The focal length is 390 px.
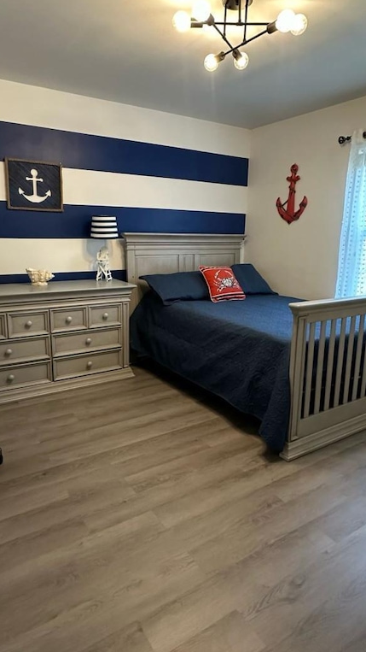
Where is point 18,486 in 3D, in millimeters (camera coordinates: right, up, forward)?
(-845, -817, 1974)

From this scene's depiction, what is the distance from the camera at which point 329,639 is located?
1.30m

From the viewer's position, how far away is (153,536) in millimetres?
1692

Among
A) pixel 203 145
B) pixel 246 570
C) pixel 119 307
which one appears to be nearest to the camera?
pixel 246 570

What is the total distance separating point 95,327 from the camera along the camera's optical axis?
10.7 feet

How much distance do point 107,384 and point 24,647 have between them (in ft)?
7.12

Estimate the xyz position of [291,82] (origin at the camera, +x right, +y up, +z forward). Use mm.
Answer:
(808, 1827, 2922)

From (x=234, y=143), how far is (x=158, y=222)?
1.27m

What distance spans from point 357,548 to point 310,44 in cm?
271

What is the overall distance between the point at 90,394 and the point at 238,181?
2841 millimetres

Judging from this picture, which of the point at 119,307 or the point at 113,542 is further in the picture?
the point at 119,307

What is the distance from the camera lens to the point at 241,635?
1.30m

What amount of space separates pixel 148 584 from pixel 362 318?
75.5 inches

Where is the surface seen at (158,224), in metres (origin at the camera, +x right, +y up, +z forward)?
(-0.26, 1.03, 3.90)

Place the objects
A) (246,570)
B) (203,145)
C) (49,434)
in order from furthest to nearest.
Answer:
1. (203,145)
2. (49,434)
3. (246,570)

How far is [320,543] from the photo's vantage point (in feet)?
5.53

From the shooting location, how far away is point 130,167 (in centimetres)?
361

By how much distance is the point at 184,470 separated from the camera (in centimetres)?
215

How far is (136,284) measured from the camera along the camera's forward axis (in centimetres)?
377

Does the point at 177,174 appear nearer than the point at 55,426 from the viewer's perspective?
No

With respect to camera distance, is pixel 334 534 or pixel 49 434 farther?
pixel 49 434

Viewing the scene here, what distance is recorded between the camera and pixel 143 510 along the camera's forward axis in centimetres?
184

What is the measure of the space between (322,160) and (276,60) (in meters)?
1.22
